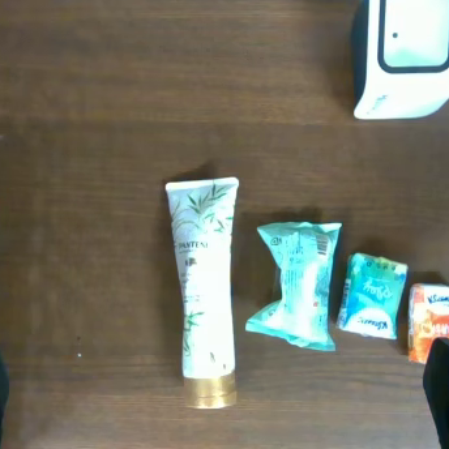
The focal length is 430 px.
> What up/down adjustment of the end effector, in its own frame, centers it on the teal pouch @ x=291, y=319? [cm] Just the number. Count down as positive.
18.1
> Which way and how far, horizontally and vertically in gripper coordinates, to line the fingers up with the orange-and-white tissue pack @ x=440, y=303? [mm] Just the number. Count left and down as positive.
(-215, 185)
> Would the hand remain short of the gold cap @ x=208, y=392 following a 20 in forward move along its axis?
no
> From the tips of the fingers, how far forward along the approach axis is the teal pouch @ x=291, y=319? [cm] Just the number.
23.3
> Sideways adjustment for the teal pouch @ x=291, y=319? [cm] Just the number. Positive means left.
-6.6
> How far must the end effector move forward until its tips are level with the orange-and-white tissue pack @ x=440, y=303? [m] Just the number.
0.260
